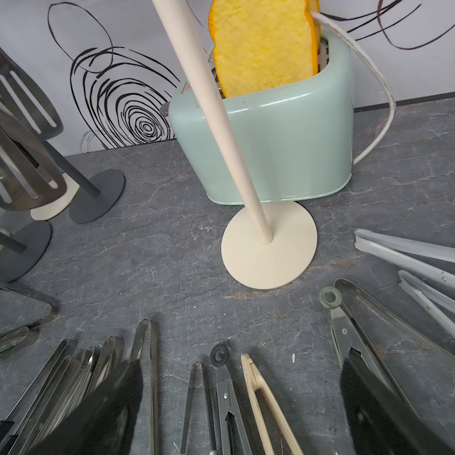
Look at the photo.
* **sensor-to-pale green toaster distance (cm):** 27.5
* **the pole at (183, 35) approach depth from the gripper tips (cm):** 13.4
* **the pole at (183, 35) L-R distance from jaws (cm; use signs: + is right):** -3.8
* **pre-approach end effector alignment for the pale green toaster (cm; count right and down as positive):** [5.3, -5.9]
